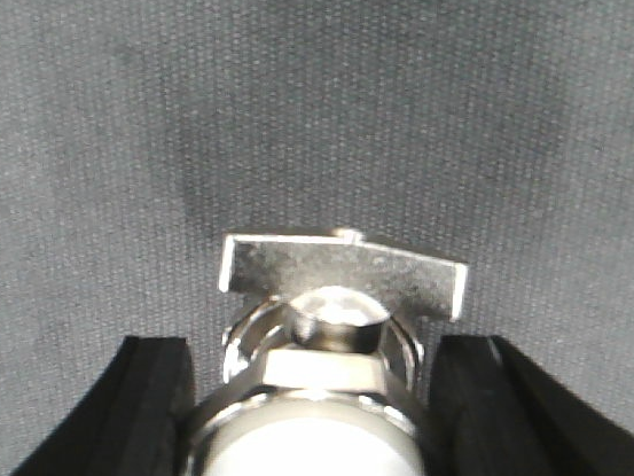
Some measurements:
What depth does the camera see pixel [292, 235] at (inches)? Approx. 4.0 in
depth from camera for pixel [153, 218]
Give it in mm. Approx. 157 mm
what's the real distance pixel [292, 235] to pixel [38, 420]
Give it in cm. Approx. 13.0 cm
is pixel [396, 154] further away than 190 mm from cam Nope
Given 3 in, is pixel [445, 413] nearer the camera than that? Nope
